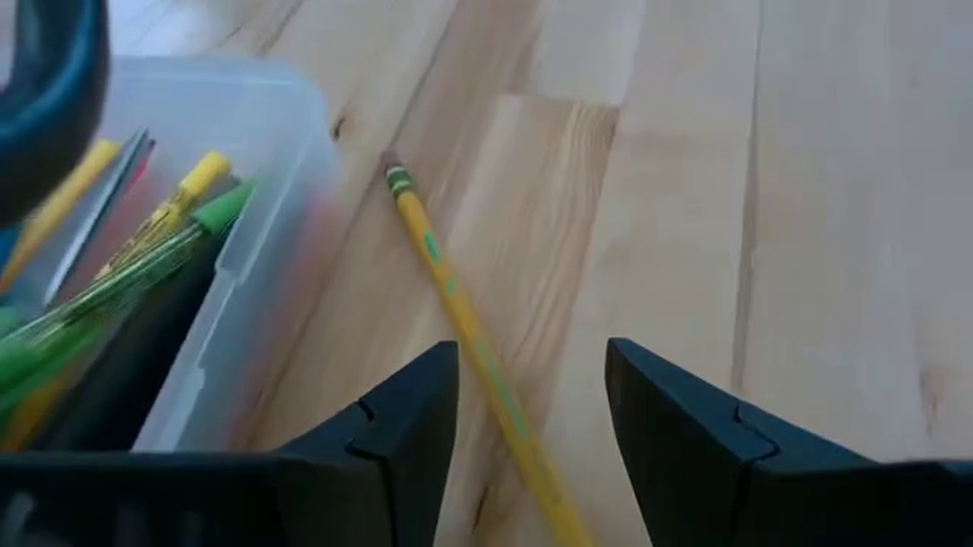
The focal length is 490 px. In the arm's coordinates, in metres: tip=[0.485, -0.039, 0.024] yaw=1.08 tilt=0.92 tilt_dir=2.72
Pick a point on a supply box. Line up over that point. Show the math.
Supply box: at (260, 198)
Where the gripper would land: (537, 402)
Gap right in the image ~ -0.073 m
Gap up in the image ~ 0.048 m
Image right, in the arm's axes = (cos(yaw), sin(yaw)) = (cos(1.08), sin(1.08)) = (0.471, 0.882)
Image up, in the arm's axes = (-sin(yaw), cos(yaw)) = (-0.882, 0.471)
Move = gap right * image right + gap up * image up = -0.073 * (0.471, 0.882) + 0.048 * (-0.882, 0.471) = (-0.077, -0.042) m
Target = tip + move = (0.485, -0.039) + (-0.077, -0.042) = (0.408, -0.081) m
Length of the move = sqrt((-0.077)**2 + (-0.042)**2) = 0.088 m
Lined up before moving (within 0.02 m)? 0.088 >= 0.02, so no
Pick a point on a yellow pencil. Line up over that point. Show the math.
Yellow pencil: at (462, 328)
Where the gripper would land: (537, 402)
Gap right in the image ~ -0.021 m
Gap up in the image ~ 0.022 m
Image right, in the arm's axes = (cos(yaw), sin(yaw)) = (cos(1.08), sin(1.08)) = (0.471, 0.882)
Image up, in the arm's axes = (-sin(yaw), cos(yaw)) = (-0.882, 0.471)
Move = gap right * image right + gap up * image up = -0.021 * (0.471, 0.882) + 0.022 * (-0.882, 0.471) = (-0.029, -0.008) m
Target = tip + move = (0.485, -0.039) + (-0.029, -0.008) = (0.456, -0.047) m
Length of the move = sqrt((-0.029)**2 + (-0.008)**2) = 0.030 m
Lined up before moving (within 0.02 m)? 0.030 >= 0.02, so no
